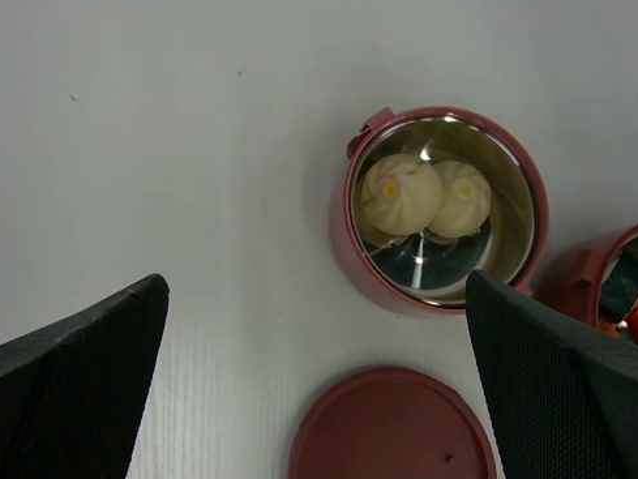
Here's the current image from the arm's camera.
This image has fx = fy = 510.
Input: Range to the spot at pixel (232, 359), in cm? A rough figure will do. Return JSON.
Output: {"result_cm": 37}
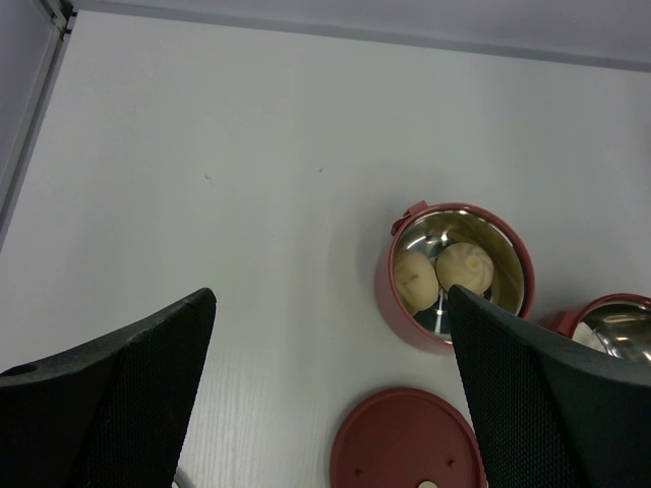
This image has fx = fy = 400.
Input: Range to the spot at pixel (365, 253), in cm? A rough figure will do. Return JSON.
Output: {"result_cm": 44}
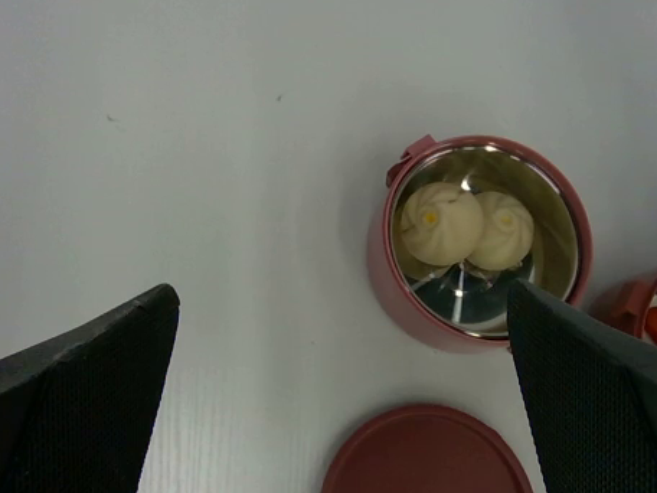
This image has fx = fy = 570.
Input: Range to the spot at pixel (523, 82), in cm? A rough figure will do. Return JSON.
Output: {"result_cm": 48}
